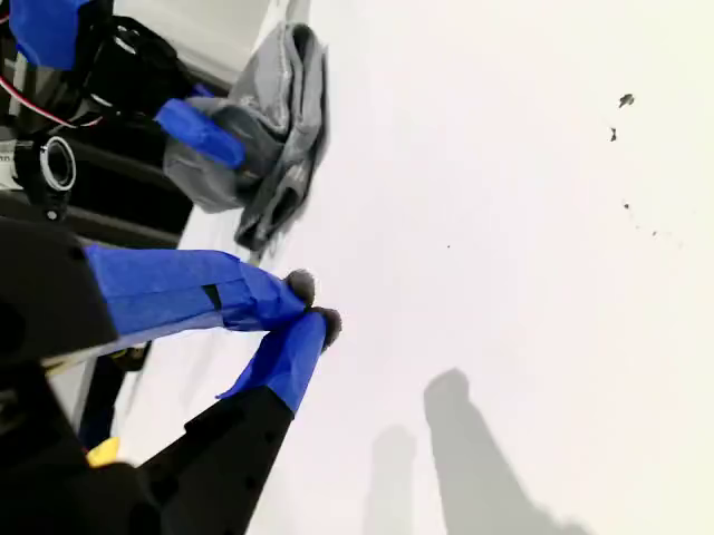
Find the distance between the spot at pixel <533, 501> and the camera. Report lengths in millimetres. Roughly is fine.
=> roughly 106 millimetres
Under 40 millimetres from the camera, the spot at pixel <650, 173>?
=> no
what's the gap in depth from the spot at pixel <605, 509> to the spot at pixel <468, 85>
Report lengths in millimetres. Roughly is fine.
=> roughly 71 millimetres
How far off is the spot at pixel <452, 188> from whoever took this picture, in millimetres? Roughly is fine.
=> roughly 156 millimetres
